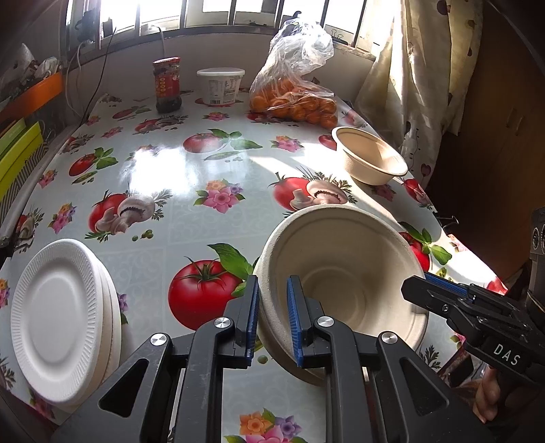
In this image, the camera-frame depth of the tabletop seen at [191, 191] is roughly 24.3 centimetres.
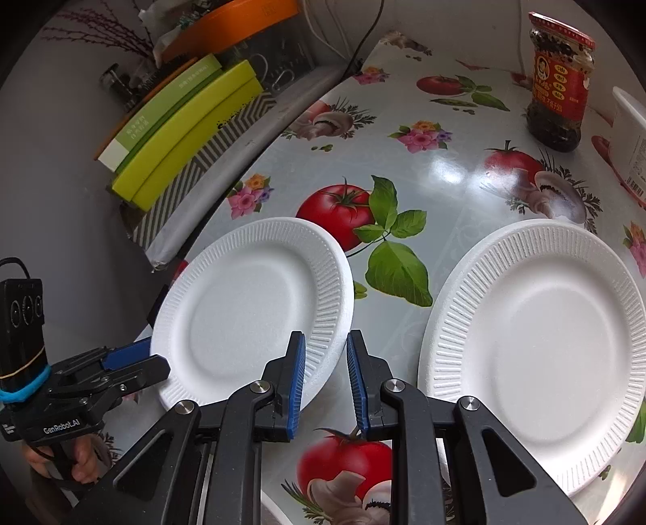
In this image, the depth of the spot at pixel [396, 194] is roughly 17.8 centimetres.
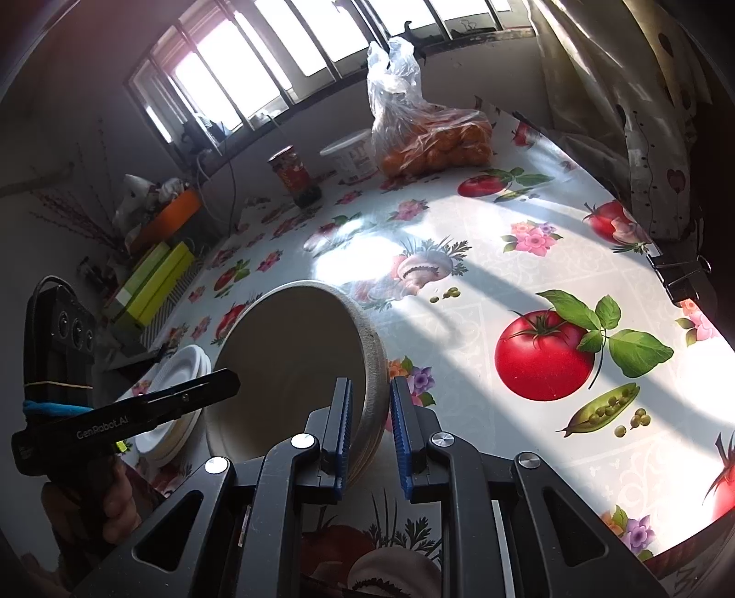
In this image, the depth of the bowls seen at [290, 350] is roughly 19.1 centimetres.
